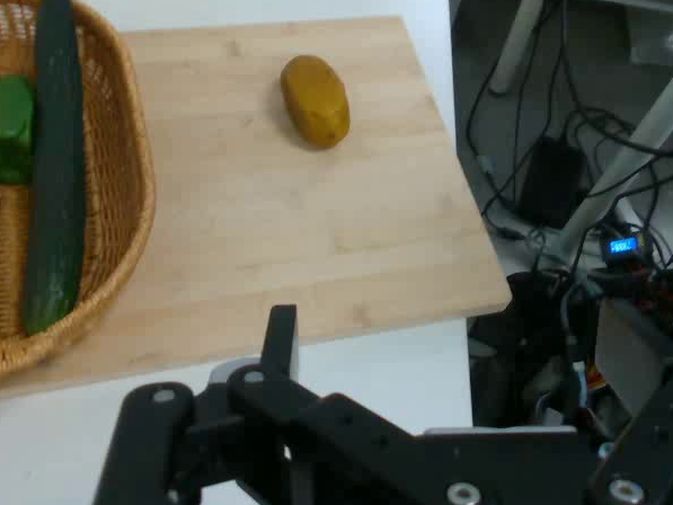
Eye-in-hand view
How much distance lies between the surface at (618, 113) and the surface at (577, 1), point to point? A rough figure will do.
roughly 38 cm
Distance of the surface at (577, 1) from the lens? A rough figure will do.
176 cm, roughly.
Say whether the surface at (166, 256) is located less than 30 cm from the camera that shot this.
no
